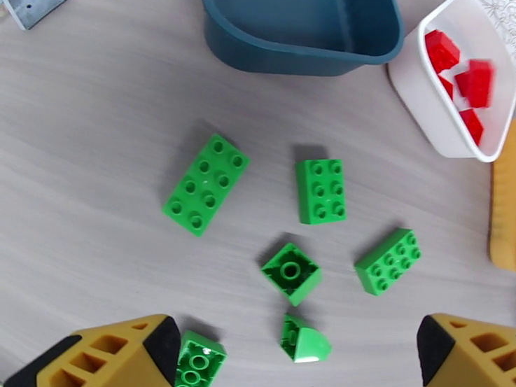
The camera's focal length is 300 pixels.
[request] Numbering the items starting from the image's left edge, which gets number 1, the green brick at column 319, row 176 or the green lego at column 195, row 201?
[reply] The green lego
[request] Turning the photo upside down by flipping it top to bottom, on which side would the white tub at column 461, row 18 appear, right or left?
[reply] Right
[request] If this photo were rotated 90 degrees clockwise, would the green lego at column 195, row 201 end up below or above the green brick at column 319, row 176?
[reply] Above
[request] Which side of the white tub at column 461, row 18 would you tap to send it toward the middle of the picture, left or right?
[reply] Right
